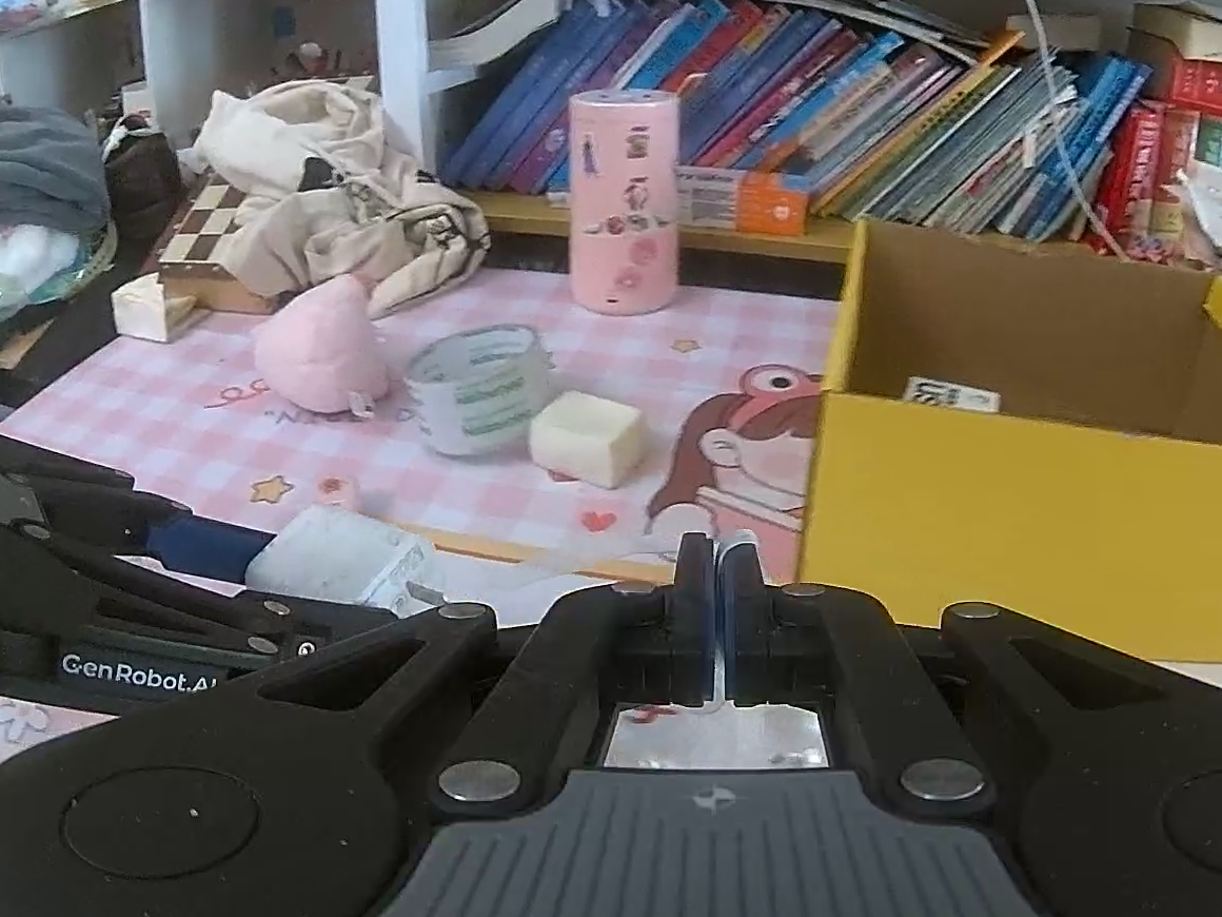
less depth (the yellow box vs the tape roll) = yellow box
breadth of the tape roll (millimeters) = 79
